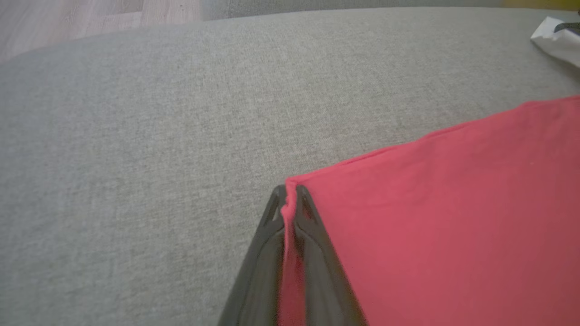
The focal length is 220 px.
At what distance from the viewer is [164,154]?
11.6 centimetres

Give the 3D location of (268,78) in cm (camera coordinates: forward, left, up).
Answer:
(14.5, 1.3, 6.1)

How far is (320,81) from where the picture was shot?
0.14 m

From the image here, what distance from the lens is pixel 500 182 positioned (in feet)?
0.36

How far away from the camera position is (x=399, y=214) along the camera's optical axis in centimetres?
10.3

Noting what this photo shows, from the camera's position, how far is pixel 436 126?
12.7 cm

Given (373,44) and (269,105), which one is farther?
(373,44)

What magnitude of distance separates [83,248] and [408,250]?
0.14 meters

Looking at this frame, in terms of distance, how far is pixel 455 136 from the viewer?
0.406 ft

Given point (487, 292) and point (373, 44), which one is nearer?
point (487, 292)

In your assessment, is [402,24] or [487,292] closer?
[487,292]

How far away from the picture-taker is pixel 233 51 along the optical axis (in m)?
0.16

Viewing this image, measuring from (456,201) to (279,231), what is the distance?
9.1 centimetres

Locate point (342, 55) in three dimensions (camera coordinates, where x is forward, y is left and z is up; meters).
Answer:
(0.160, -0.040, 0.085)

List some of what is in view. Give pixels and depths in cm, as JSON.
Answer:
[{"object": "red jersey", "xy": [444, 217], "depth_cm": 10.2}]

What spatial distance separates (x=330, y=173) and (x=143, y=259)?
9.3cm

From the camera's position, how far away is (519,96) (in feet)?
0.47

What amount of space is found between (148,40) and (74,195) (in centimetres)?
13.2
